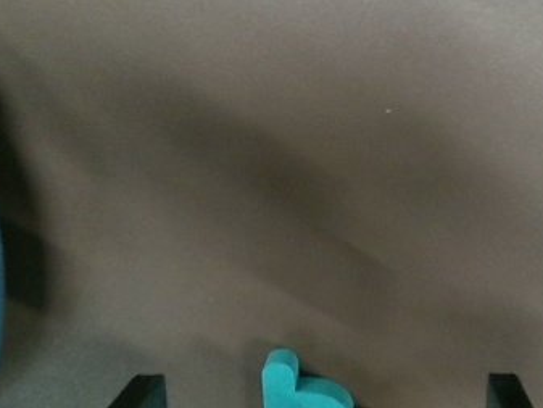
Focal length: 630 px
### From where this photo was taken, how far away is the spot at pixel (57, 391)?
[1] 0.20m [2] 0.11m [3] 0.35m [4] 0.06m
[1]

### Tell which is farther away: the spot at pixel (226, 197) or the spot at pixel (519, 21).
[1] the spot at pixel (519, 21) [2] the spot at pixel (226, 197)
[2]

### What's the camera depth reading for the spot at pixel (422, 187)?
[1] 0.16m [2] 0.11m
[1]

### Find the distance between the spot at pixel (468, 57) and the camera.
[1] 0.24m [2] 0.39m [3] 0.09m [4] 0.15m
[4]

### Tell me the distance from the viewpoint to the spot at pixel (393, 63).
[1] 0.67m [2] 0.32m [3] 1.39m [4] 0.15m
[4]

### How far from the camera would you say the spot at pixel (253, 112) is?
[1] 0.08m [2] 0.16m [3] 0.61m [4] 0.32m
[2]

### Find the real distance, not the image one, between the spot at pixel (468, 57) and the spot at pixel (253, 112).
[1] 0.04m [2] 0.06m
[2]

